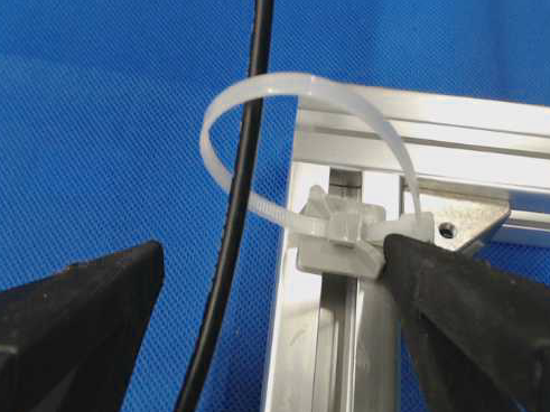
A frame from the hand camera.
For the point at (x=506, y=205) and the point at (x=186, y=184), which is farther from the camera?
point at (x=186, y=184)
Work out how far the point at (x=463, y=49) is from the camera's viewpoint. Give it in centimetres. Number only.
25.1
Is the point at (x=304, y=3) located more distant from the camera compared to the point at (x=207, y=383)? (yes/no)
yes
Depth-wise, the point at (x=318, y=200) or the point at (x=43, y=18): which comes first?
point at (x=318, y=200)
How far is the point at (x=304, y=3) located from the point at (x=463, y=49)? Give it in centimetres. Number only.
5.8
